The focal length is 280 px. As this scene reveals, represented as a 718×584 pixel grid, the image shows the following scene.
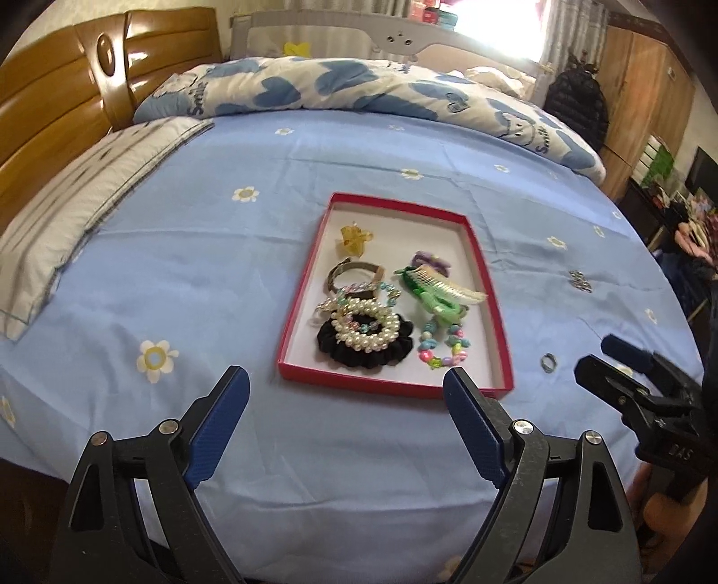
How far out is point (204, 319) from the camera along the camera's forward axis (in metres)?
0.26

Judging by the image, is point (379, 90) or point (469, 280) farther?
point (379, 90)

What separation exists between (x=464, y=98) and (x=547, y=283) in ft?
2.59

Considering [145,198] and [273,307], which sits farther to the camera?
[145,198]

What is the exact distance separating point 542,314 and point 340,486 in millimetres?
329

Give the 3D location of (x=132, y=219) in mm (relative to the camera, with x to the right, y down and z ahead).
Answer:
(-370, -132, 361)

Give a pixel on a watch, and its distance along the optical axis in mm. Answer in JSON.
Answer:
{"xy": [354, 272], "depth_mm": 325}

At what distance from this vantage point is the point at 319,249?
1.117ft

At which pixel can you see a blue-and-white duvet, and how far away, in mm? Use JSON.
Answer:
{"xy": [359, 90], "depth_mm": 711}

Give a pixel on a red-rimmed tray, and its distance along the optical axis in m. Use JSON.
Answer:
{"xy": [482, 270], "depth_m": 0.325}

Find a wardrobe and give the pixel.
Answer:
(645, 103)

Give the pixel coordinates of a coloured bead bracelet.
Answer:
(441, 348)

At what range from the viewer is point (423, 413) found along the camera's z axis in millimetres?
217

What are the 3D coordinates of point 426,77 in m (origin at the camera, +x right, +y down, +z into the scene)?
(0.304, -0.823, 0.773)

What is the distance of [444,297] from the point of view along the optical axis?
0.28m

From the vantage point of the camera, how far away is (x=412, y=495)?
6.71 inches

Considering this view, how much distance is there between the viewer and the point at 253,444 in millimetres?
186

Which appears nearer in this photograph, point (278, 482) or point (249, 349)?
point (278, 482)

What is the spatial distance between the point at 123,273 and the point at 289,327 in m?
0.27

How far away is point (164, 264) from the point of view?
30.5cm

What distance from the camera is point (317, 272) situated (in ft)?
1.04

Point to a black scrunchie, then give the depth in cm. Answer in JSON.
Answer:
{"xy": [363, 353], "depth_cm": 23.5}

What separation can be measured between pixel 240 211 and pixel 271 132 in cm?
36.3
